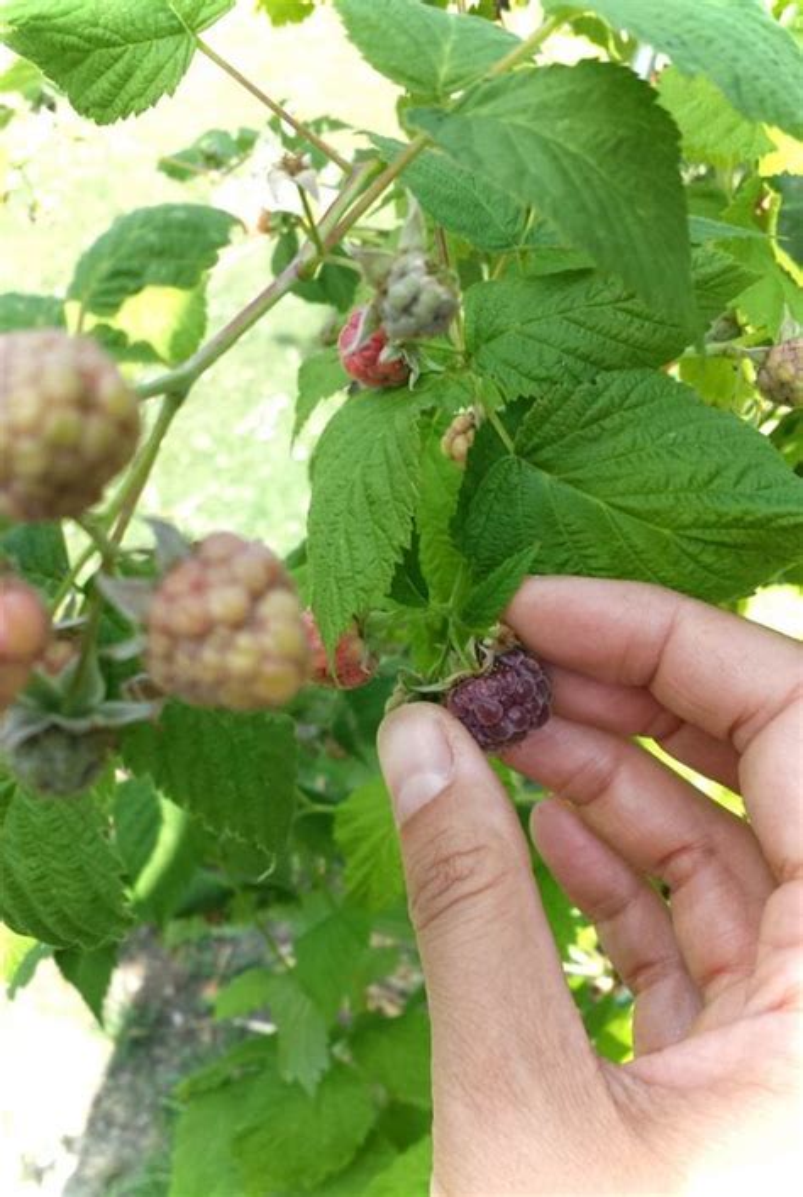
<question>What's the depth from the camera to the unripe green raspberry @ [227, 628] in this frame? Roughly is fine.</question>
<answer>Approx. 16 cm.</answer>
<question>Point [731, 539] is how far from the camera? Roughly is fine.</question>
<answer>Approx. 22 cm.</answer>
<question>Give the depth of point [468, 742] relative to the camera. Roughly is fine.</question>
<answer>Approx. 22 cm.</answer>
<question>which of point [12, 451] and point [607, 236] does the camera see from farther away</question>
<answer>Point [607, 236].</answer>
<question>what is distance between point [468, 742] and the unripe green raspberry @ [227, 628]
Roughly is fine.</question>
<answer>Approx. 7 cm.</answer>
